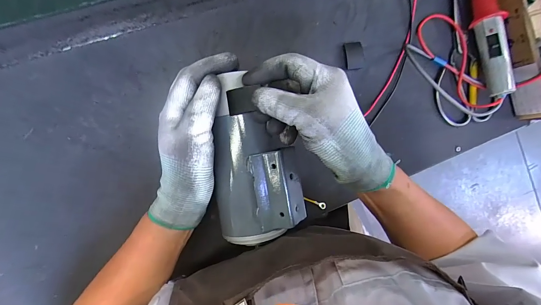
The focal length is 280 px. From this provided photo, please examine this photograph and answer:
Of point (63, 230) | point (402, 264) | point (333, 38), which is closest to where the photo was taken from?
point (402, 264)

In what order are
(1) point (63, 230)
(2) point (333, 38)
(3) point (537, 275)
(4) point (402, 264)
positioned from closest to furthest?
(4) point (402, 264) → (3) point (537, 275) → (1) point (63, 230) → (2) point (333, 38)

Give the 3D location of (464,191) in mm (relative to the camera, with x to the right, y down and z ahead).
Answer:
(997, 198, 1446)

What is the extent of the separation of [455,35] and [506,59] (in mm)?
75

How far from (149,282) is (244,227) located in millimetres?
107

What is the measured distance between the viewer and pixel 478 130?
0.446 meters

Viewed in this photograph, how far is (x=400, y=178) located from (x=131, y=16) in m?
0.359

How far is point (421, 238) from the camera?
11.60 inches

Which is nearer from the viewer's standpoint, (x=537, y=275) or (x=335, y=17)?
(x=537, y=275)

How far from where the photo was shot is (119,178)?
1.127 feet

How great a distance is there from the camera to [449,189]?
4.625 ft

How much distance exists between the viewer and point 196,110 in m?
0.254

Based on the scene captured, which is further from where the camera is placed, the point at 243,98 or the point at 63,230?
the point at 63,230

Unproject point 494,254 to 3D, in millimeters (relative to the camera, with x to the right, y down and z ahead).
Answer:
(220, 100, 277)

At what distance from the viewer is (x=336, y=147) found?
24.1cm

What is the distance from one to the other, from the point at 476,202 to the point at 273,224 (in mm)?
1604

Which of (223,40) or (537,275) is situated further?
(223,40)

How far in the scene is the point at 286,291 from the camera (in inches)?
8.79

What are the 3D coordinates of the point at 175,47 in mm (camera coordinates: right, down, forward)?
(-119, -132, 354)

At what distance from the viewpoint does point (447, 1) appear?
1.389 feet

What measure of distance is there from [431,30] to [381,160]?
0.294 metres

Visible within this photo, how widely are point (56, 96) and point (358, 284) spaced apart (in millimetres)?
376

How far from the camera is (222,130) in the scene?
0.955 feet
